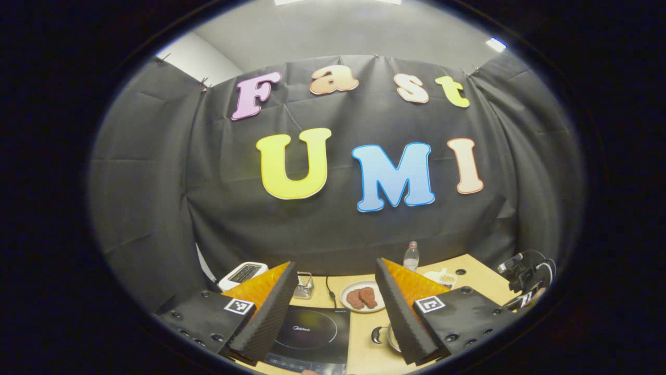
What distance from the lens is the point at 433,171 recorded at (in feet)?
2.19

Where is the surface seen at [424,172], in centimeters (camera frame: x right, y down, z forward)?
(42.8, -8.8, 67.6)

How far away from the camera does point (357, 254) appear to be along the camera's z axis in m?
0.71

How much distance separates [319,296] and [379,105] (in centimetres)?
102.2

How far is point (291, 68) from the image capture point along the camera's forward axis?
0.79 meters

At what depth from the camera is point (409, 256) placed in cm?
55.8

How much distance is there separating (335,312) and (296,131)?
84.9cm

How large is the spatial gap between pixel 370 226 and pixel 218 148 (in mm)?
920

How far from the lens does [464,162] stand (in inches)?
25.40

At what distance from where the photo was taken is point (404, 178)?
0.69 meters

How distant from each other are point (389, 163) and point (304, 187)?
390 mm

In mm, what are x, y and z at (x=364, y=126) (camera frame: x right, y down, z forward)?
(152, -327, 697)

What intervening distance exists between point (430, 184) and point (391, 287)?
0.72 meters

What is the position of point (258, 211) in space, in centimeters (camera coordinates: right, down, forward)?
(-33.4, 11.2, 70.5)

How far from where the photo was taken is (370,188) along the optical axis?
69.6cm

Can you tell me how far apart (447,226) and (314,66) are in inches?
50.98

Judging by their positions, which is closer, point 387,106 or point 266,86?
point 387,106

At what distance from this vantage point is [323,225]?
2.342 ft

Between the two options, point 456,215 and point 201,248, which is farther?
point 201,248

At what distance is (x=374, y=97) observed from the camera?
70.4cm
